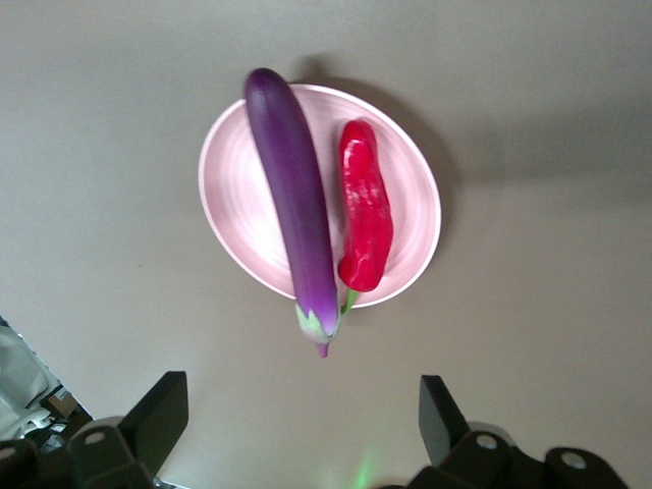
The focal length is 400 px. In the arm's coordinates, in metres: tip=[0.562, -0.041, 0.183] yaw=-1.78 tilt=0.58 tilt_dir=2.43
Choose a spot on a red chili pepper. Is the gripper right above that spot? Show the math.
Red chili pepper: at (370, 229)
Going straight down, the gripper lands at: (376, 224)
Gap right in the image ≈ -0.004 m
Gap up in the image ≈ -0.005 m
Image right, in the arm's axes = (cos(yaw), sin(yaw)) = (cos(-1.78), sin(-1.78)) = (-0.208, -0.978)
Image up, in the arm's axes = (-sin(yaw), cos(yaw)) = (0.978, -0.208)
Move = gap right · image right + gap up · image up = -0.004 · (-0.208, -0.978) + (-0.005) · (0.978, -0.208) = (-0.004, 0.005) m
Goal = tip + move = (0.562, -0.041) + (-0.004, 0.005) = (0.558, -0.036) m
Distance to move = √((-0.004)² + 0.005²) = 0.006 m
Lined up (within 0.02 m)? 0.006 < 0.02, so yes
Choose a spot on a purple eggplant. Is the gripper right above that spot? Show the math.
Purple eggplant: at (277, 119)
Going straight down, the gripper lands at: (376, 224)
Gap right in the image ≈ -0.060 m
Gap up in the image ≈ 0.075 m
Image right, in the arm's axes = (cos(yaw), sin(yaw)) = (cos(-1.78), sin(-1.78)) = (-0.208, -0.978)
Image up, in the arm's axes = (-sin(yaw), cos(yaw)) = (0.978, -0.208)
Move = gap right · image right + gap up · image up = -0.060 · (-0.208, -0.978) + 0.075 · (0.978, -0.208) = (0.086, 0.043) m
Goal = tip + move = (0.562, -0.041) + (0.086, 0.043) = (0.648, 0.002) m
Distance to move = √(0.086² + 0.043²) = 0.096 m
Lined up (within 0.02 m)? 0.096 ≥ 0.02, so no
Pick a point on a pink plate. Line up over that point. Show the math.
Pink plate: at (236, 198)
Going straight down, the gripper lands at: (376, 224)
Gap right in the image ≈ -0.130 m
Gap up in the image ≈ -0.011 m (as if seen from straight overhead; perspective puts the point's pixel above the landing spot)
Image right, in the arm's axes = (cos(yaw), sin(yaw)) = (cos(-1.78), sin(-1.78)) = (-0.208, -0.978)
Image up, in the arm's axes = (-sin(yaw), cos(yaw)) = (0.978, -0.208)
Move = gap right · image right + gap up · image up = -0.130 · (-0.208, -0.978) + (-0.011) · (0.978, -0.208) = (0.016, 0.129) m
Goal = tip + move = (0.562, -0.041) + (0.016, 0.129) = (0.578, 0.088) m
Distance to move = √(0.016² + 0.129²) = 0.130 m
Lined up before moving (within 0.02 m)? 0.130 ≥ 0.02, so no
